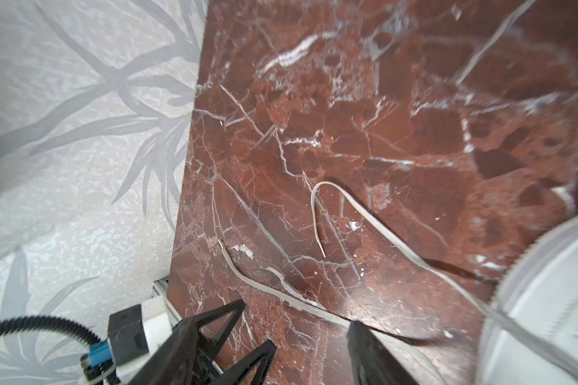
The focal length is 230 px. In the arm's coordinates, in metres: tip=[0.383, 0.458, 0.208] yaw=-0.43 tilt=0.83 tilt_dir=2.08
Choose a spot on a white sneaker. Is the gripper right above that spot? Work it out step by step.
White sneaker: at (520, 378)
Where the gripper would land: (386, 249)
Gap right in the picture ≈ 0.092 m
Gap up in the picture ≈ -0.059 m
Picture right, in the arm's axes = (cos(yaw), sin(yaw)) = (cos(-0.43), sin(-0.43)) = (0.909, -0.417)
Picture up, in the arm's axes = (-sin(yaw), cos(yaw)) = (0.417, 0.909)
Move = gap right × picture right + gap up × picture up = 0.092 × (0.909, -0.417) + (-0.059) × (0.417, 0.909) = (0.059, -0.092) m
Goal = tip + move = (0.383, 0.458) + (0.059, -0.092) = (0.442, 0.366) m
Length of the move = √(0.059² + (-0.092)²) = 0.109 m
Lined up (within 0.02 m)? 0.109 ≥ 0.02, so no
